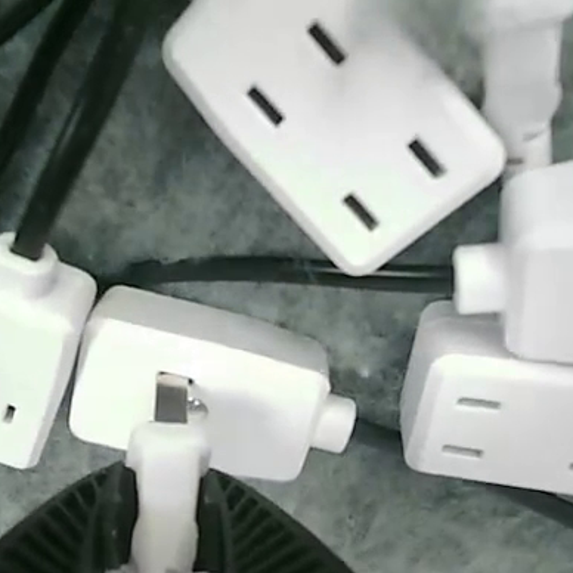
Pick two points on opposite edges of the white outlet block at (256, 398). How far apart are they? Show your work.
Actual size ≈ 6.1 cm
Opposite edges: (79, 358), (354, 421)
Size in pixels = √((354 - 79)² + (421 - 358)²) = 282 px
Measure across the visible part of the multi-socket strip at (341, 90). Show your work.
Actual size ≈ 3.3 cm
Opposite edges: (249, 171), (405, 35)
Size in pixels = √((405 - 249)² + (171 - 35)²) = 207 px
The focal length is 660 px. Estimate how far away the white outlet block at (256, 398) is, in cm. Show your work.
Distance from the camera = focal length × actual size / size in pixels = 660 × 6.1 / 282 = 14.3 cm
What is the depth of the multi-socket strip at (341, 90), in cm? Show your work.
Distance from the camera = focal length × actual size / size in pixels = 660 × 3.3 / 207 = 10.5 cm
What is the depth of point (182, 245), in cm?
13.6
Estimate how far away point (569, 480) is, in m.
0.134
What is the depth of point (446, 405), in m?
0.130
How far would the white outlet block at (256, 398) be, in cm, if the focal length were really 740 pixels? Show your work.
Distance from the camera = focal length × actual size / size in pixels = 740 × 6.1 / 282 = 16.0 cm
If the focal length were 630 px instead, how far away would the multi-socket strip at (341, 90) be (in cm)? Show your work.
Distance from the camera = focal length × actual size / size in pixels = 630 × 3.3 / 207 = 10.0 cm
